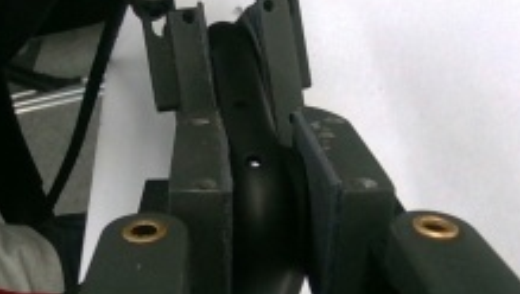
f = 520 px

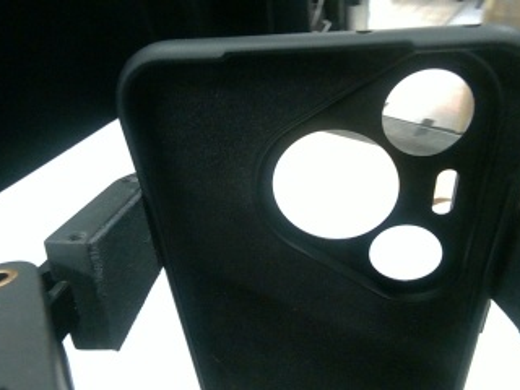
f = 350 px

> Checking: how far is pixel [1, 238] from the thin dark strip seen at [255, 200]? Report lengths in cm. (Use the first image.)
32.4 centimeters
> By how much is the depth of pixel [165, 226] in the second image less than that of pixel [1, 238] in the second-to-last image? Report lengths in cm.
26.7 centimeters
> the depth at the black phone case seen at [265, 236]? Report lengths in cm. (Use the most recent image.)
8.3 centimeters
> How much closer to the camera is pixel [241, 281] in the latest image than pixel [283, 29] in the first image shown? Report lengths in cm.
4.2 centimeters
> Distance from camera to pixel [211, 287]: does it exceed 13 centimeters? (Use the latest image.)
no
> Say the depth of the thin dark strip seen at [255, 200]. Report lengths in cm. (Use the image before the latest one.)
9.1 centimeters
